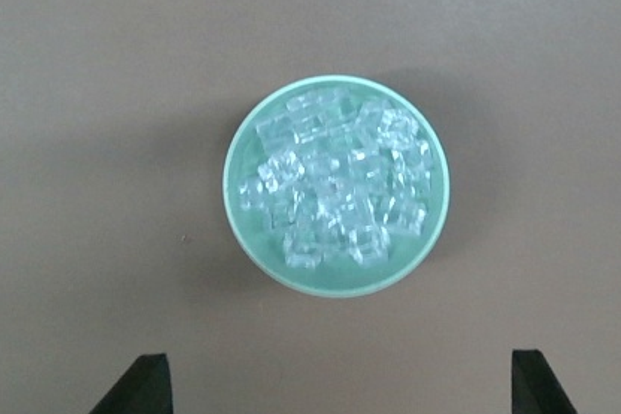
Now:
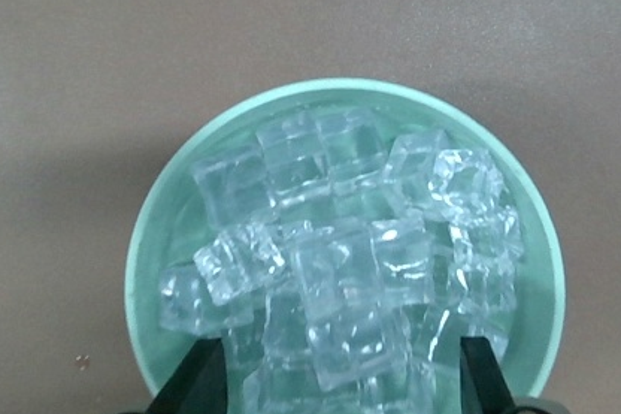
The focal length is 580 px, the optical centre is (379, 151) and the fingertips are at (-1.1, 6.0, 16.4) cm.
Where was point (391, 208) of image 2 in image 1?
[361, 142]
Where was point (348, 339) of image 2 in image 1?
[340, 213]
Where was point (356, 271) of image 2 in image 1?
[342, 174]
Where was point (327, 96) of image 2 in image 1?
[323, 84]
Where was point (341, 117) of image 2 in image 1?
[331, 93]
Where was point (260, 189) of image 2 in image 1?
[290, 133]
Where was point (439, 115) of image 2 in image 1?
[382, 92]
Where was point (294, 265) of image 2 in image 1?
[310, 172]
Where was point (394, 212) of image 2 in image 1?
[362, 144]
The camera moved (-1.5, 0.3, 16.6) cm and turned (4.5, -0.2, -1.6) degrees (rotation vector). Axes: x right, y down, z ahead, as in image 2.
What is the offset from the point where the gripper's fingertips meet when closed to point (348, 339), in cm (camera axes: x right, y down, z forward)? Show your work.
Same point in image 1: (340, 213)
Lens distortion: small
With the camera's turn undone = (340, 213) rotated by (-4.5, 0.2, 1.6) degrees = (339, 258)
Parallax in y = 258 - 339 = -81 px
Pixels from centre = 258 - 151 = 107 px
Depth = (focal length * move down - pixels from centre * move ahead) / parallax = (580 * 0.3 - 107 * 16.6) / (-81) = (174 - 1776.2) / (-81) = -1602.2 / (-81) = 19.8 cm
Right of the camera = (x - centre x) * depth / focal length = (348 - 379) * 19.8 / 580 = -1.1 cm
Down from the camera = (y - centre y) * depth / focal length = (339 - 151) * 19.8 / 580 = 6.4 cm
From the fingertips = (right, down, depth) - fingertips = (-1.1, 6.4, 19.8) - (-1.1, 6.0, 16.4) = (0.0, 0.4, 3.4) cm
Is that point where the fingertips would close? no
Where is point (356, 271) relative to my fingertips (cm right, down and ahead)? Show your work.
Same point in image 1: (342, 174)
Lens distortion: small
With the camera's turn undone = (342, 174) rotated by (-4.5, 0.2, 1.6) degrees = (343, 219)
Parallax in y = 219 - 271 = -52 px
Pixels from centre = 219 - 151 = 68 px
Depth = (focal length * move down - pixels from centre * move ahead) / parallax = (580 * 0.3 - 68 * 16.6) / (-52) = (174 - 1128.8) / (-52) = -954.8 / (-52) = 18.4 cm
Right of the camera = (x - centre x) * depth / focal length = (356 - 379) * 18.4 / 580 = -0.7 cm
Down from the camera = (y - centre y) * depth / focal length = (271 - 151) * 18.4 / 580 = 3.8 cm
From the fingertips = (right, down, depth) - fingertips = (-0.7, 3.8, 18.4) - (-1.1, 6.0, 16.4) = (0.4, -2.2, 2.0) cm
Is that point where the fingertips would close? no
